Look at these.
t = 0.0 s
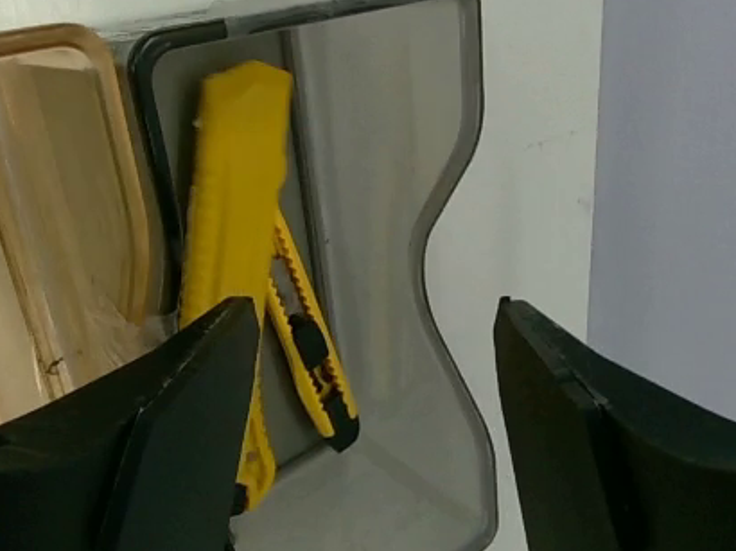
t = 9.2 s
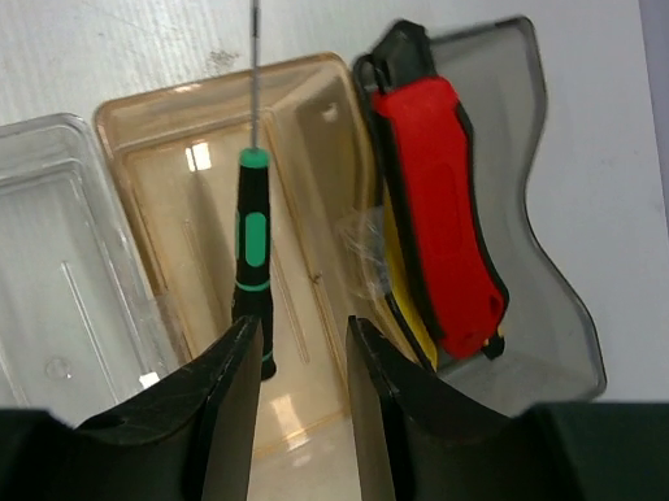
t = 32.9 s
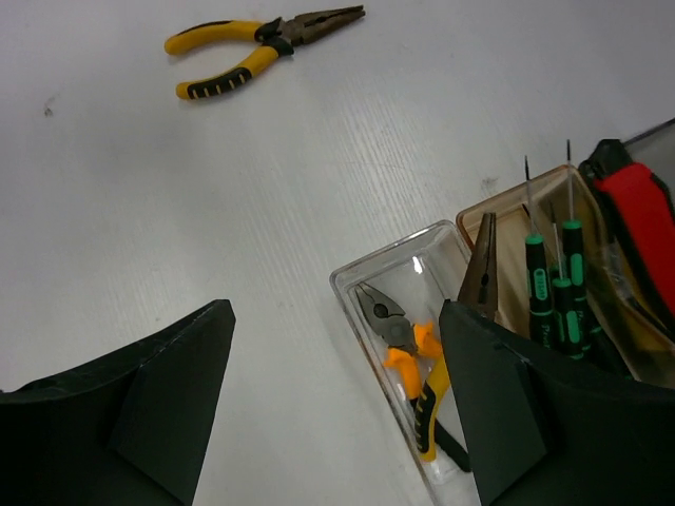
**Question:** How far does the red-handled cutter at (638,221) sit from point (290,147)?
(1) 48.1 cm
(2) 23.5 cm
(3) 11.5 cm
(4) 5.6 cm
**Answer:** 2

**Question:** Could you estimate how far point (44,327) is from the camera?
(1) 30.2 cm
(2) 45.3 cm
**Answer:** 1

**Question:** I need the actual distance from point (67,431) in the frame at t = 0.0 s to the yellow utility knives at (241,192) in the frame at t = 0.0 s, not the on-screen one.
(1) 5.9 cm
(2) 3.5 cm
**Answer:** 1

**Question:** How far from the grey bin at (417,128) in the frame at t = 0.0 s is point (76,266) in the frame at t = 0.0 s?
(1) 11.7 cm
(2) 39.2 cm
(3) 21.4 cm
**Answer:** 1

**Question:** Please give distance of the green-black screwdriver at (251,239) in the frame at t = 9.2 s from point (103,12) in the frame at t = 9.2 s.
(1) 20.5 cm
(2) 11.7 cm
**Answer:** 2

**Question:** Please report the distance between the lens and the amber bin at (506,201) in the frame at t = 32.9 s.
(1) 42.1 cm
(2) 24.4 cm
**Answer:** 2

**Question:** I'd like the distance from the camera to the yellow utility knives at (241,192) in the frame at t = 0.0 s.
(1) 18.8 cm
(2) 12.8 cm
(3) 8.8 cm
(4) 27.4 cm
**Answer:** 2

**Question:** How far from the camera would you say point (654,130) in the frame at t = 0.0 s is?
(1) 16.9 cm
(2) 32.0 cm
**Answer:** 2

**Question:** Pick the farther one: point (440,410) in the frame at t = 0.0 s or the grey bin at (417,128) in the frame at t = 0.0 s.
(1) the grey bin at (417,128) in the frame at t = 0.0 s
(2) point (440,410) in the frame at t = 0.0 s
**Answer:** 2

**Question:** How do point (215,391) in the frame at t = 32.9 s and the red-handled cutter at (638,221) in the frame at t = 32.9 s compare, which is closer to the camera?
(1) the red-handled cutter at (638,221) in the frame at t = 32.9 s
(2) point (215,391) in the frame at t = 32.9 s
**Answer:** 2

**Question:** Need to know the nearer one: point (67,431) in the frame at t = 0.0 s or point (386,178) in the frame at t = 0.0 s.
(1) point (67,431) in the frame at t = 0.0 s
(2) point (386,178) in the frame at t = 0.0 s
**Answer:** 1

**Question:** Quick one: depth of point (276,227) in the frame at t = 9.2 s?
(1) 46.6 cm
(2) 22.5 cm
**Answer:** 2

